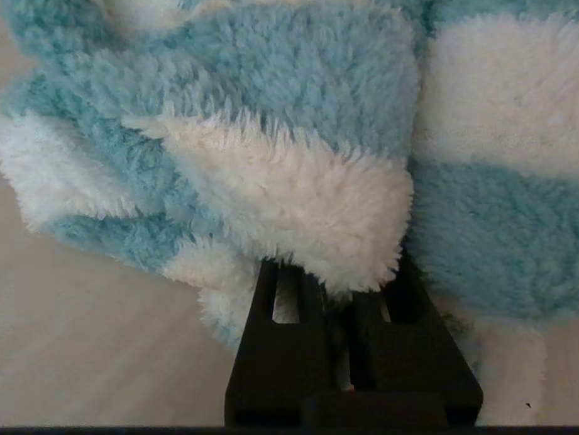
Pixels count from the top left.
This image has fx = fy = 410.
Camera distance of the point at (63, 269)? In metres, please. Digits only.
0.115
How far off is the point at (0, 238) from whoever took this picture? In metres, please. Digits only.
0.114
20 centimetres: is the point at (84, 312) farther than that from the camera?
Nope
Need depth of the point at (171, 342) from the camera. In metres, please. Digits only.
0.114
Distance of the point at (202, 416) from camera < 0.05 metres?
Nope
